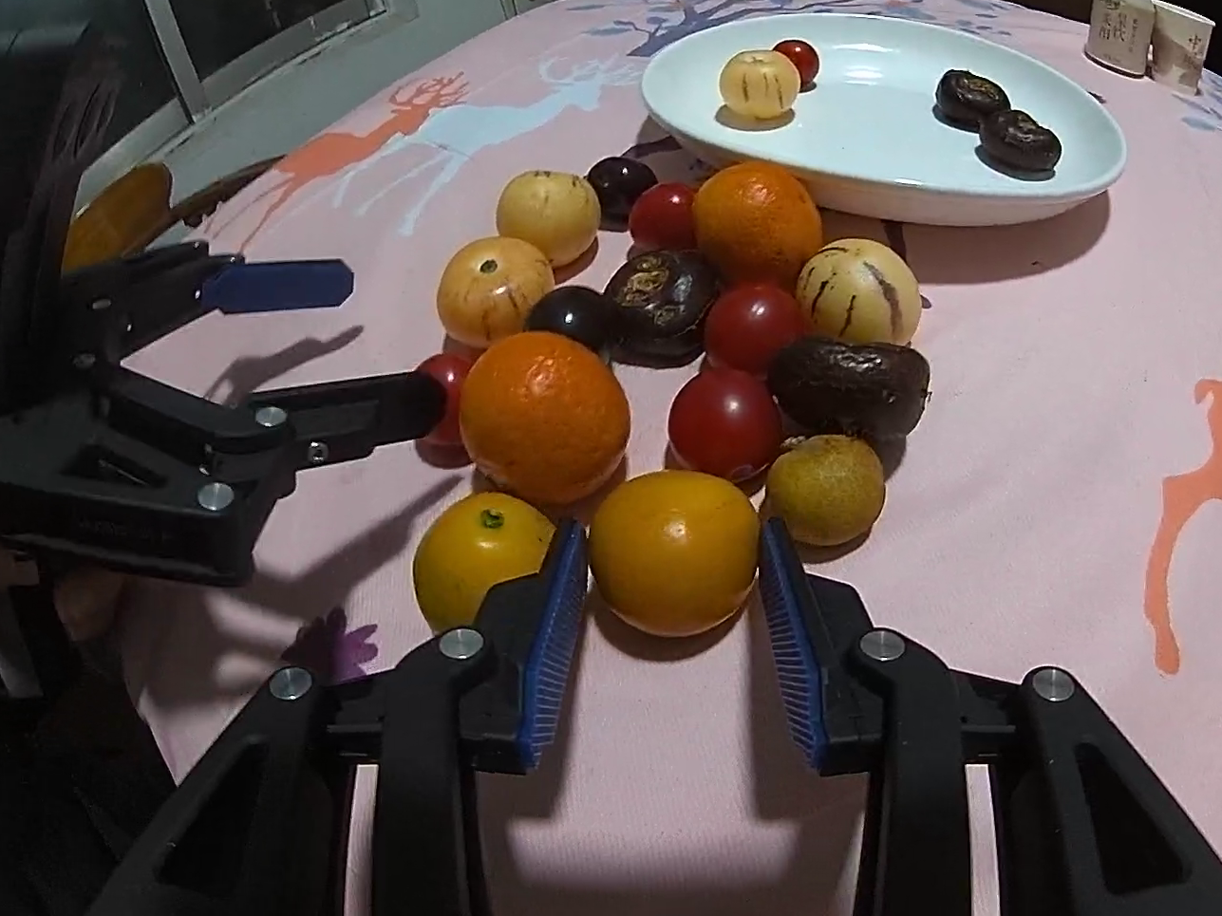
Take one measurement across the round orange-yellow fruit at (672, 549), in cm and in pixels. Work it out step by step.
Physical size ≈ 3.5 cm
Opposite edges: (666, 636), (678, 470)
Apparent size = √((678 - 666)² + (636 - 470)²) = 166 px
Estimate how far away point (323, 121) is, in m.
1.08
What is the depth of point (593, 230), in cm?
22.5
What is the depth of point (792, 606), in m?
0.09
